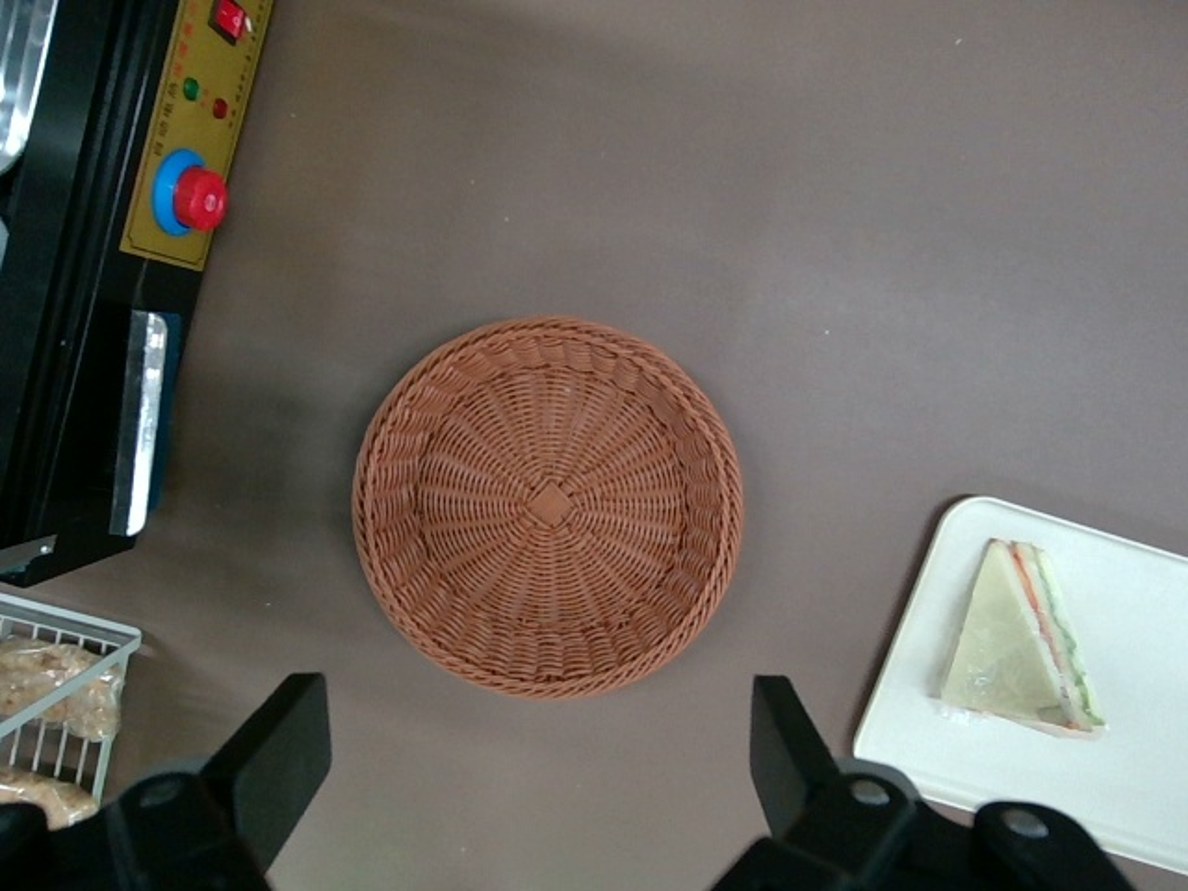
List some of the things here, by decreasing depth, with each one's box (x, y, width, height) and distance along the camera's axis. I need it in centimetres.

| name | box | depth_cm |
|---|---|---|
| white wire basket | [0, 592, 141, 210] | 62.3 |
| plastic-wrapped bread | [0, 767, 98, 63] | 60.7 |
| white rectangular plate | [854, 497, 334, 377] | 59.8 |
| round wicker basket | [353, 317, 389, 381] | 58.2 |
| plastic-wrapped bread | [0, 637, 123, 105] | 57.7 |
| wrapped triangle sandwich | [941, 540, 163, 197] | 57.5 |
| black toaster oven | [0, 0, 273, 585] | 42.8 |

